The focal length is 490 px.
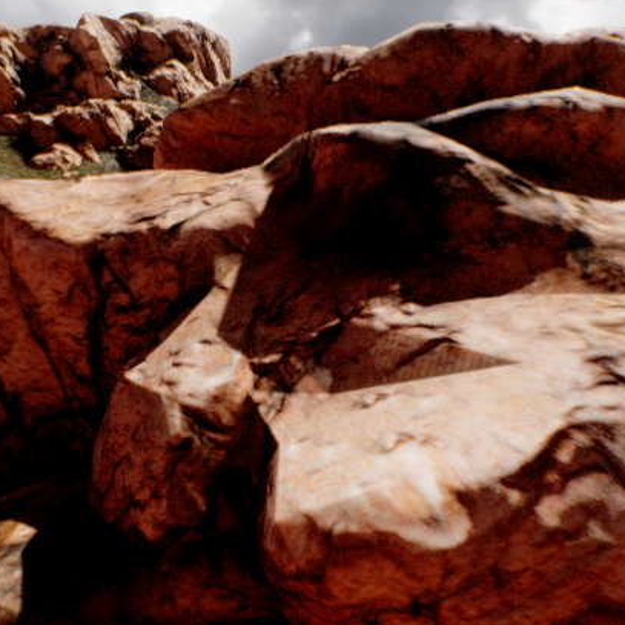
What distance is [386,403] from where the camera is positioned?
10.4 metres

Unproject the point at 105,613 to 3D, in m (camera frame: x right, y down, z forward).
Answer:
(-4.30, 6.23, 9.51)

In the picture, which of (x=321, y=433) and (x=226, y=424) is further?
(x=226, y=424)

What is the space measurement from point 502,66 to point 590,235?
9378 mm

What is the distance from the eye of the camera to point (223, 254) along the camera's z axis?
14.6 m

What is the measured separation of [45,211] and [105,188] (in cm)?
295

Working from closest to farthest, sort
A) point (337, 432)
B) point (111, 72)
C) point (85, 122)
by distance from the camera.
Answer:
point (337, 432)
point (85, 122)
point (111, 72)

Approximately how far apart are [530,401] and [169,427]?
7.13m

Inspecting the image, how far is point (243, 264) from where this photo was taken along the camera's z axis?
590 inches

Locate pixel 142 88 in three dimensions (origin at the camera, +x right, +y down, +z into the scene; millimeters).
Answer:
(-25979, -33756, 72470)

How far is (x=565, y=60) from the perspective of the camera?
758 inches

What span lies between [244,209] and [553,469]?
11736 mm

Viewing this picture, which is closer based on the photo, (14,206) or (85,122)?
(14,206)

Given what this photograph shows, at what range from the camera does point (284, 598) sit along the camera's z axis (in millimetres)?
8009

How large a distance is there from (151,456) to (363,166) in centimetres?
1036

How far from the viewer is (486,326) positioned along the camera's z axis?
1136 centimetres

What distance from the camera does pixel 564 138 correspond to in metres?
16.5

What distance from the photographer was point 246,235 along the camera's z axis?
15.5 meters

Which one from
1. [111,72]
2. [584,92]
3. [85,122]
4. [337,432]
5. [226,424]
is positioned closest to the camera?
[337,432]

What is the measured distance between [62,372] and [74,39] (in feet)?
224

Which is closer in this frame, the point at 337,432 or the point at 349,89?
the point at 337,432

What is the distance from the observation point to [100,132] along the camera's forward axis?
59.7m

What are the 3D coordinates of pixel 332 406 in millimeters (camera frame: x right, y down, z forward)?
(389, 2125, 11152)
